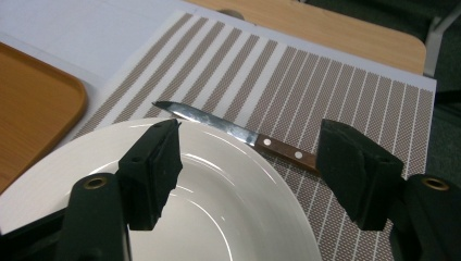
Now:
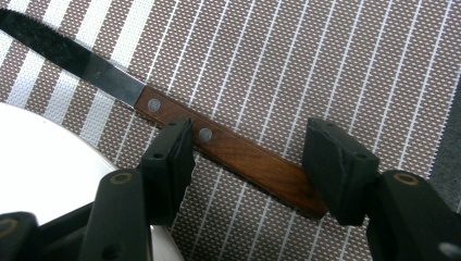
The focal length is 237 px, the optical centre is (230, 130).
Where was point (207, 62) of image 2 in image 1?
[290, 125]
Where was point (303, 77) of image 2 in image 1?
hidden
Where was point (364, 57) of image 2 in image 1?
[376, 133]
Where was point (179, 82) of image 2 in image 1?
[274, 133]
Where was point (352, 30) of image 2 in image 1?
[368, 120]
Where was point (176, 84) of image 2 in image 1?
[272, 134]
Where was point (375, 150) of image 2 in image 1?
hidden
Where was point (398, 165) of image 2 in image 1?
hidden
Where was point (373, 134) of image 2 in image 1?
hidden
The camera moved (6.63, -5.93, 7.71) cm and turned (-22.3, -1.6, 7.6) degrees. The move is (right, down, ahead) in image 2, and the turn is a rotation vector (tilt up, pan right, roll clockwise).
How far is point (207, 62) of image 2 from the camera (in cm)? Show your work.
Same point in image 1: (290, 125)
Lens distortion: small
With the camera's turn undone = (290, 125) rotated by (22.3, 1.6, -7.6) degrees = (295, 17)
Shift in x = 295 - 207 = 88 px
Pixels from centre = 295 - 230 = 65 px
Depth = (focal length * move right - pixels from centre * move ahead) / shift = (237 * 6.63 - 65 * 7.71) / 88 = (1571.31 - 501.15) / 88 = 1070.16 / 88 = 12.2 cm
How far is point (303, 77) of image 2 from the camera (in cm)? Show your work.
Same point in image 1: hidden, so can't triangulate
Depth ≈ 11.7 cm
